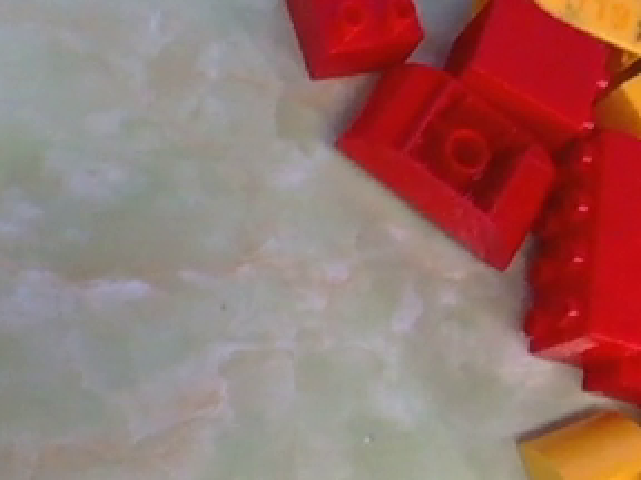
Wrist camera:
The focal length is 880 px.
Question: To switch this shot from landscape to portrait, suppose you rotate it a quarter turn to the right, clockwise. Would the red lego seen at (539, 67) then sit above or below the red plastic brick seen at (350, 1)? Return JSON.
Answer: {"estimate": "below"}

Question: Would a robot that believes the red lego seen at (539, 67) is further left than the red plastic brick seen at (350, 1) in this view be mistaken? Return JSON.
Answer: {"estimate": "yes"}

